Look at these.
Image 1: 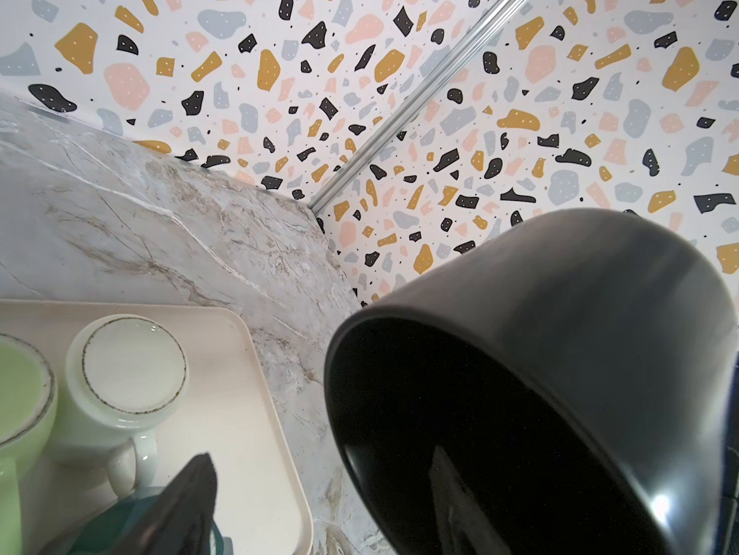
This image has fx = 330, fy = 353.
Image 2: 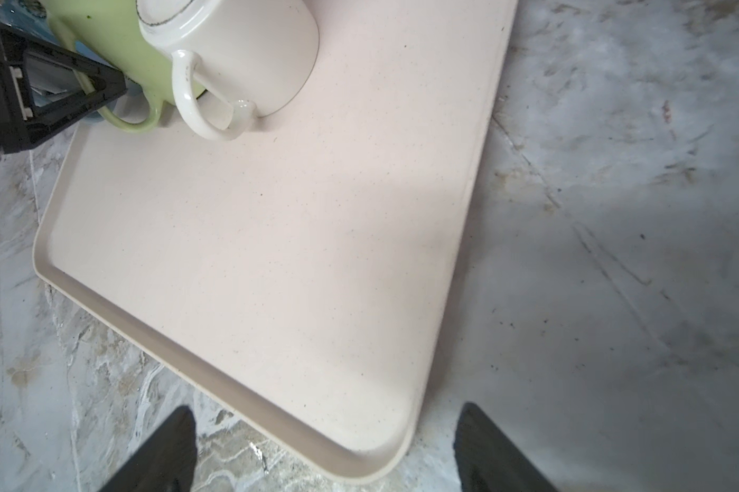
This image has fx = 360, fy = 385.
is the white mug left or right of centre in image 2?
Left.
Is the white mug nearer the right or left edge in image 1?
Left.
